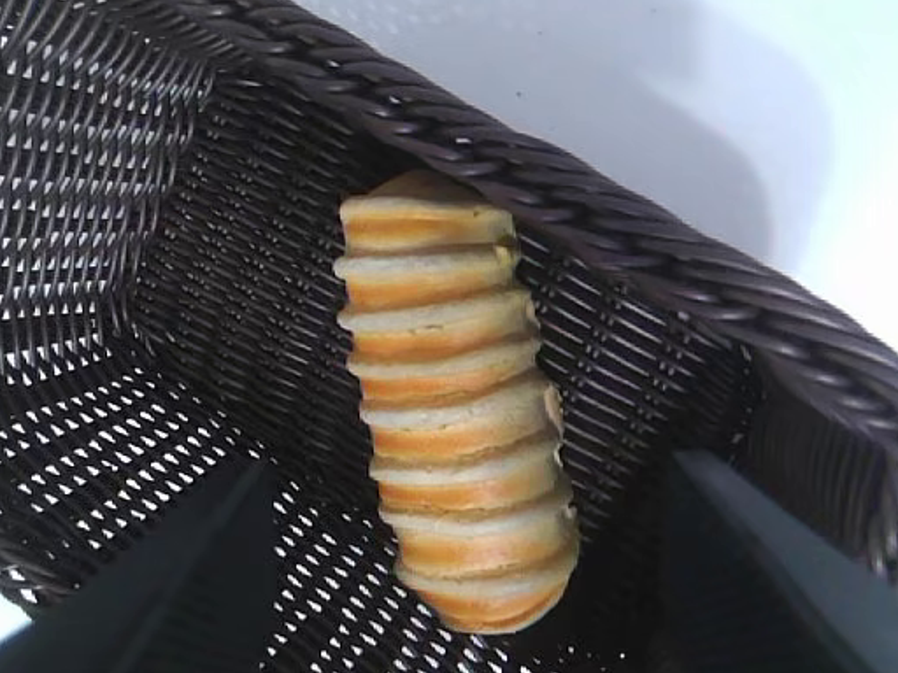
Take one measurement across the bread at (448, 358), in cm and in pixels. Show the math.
True size ≈ 13.9 cm
Opposite edges: (411, 175), (504, 631)
Size in pixels = √((504 - 411)² + (631 - 175)²) = 465 px
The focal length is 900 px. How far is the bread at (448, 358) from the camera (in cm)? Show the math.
Distance from the camera = focal length × true size / size in pixels = 900 × 13.9 / 465 = 26.9 cm
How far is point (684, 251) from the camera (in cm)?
19.3
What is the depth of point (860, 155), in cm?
28.8
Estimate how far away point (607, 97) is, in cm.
30.7
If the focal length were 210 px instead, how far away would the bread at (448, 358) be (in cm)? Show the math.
Distance from the camera = focal length × true size / size in pixels = 210 × 13.9 / 465 = 6.3 cm
